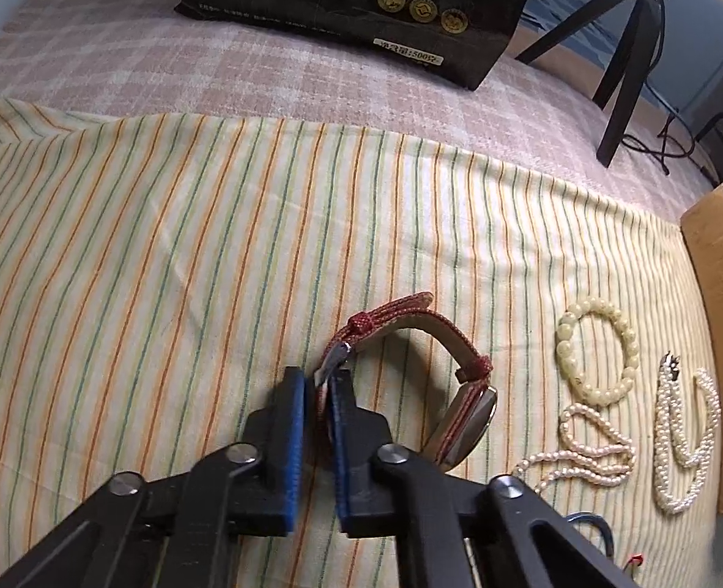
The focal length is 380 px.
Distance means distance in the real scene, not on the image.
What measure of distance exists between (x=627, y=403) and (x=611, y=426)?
0.068ft

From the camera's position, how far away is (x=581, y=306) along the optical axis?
165 millimetres

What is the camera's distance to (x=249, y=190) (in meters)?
0.143

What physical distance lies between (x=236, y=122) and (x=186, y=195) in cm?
4.7

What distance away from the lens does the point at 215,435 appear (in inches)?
4.19

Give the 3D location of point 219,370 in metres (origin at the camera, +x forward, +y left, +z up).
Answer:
(0.115, 0.046, -0.025)

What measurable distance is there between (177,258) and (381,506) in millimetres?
106

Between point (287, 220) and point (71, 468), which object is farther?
point (287, 220)

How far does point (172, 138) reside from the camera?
0.468 ft

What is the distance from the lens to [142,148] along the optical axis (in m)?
0.137

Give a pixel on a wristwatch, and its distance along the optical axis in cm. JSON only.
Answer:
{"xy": [472, 419], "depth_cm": 10.9}

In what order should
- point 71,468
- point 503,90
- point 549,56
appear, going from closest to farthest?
1. point 71,468
2. point 503,90
3. point 549,56

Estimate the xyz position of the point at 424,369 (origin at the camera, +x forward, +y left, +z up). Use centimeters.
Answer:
(13.5, -2.3, -2.7)

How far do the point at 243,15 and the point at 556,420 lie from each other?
29.3 cm

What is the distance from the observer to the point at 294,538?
10.1 centimetres

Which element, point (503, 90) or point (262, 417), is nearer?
point (262, 417)

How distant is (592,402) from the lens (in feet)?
0.485

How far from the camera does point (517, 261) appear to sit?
0.166 metres
